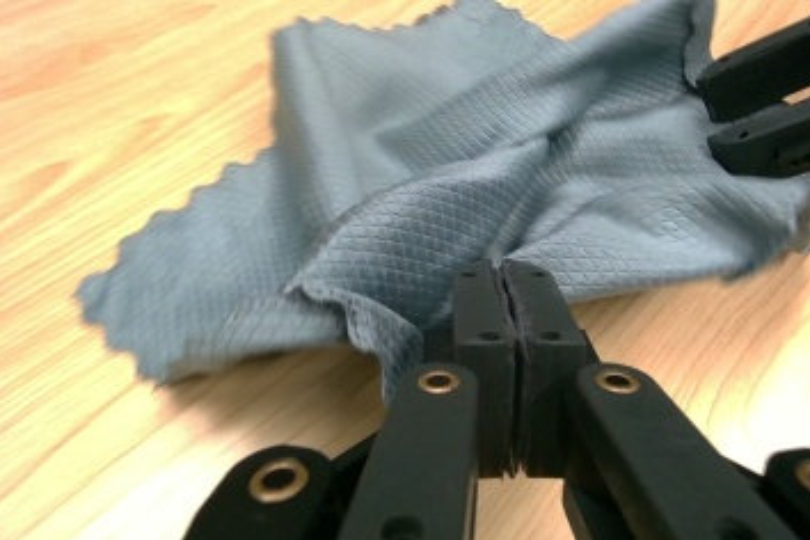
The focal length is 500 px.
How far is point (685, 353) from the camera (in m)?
0.14
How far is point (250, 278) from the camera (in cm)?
14.5
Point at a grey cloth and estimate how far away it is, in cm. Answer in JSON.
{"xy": [483, 140], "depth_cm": 17.2}
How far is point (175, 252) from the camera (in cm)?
15.6
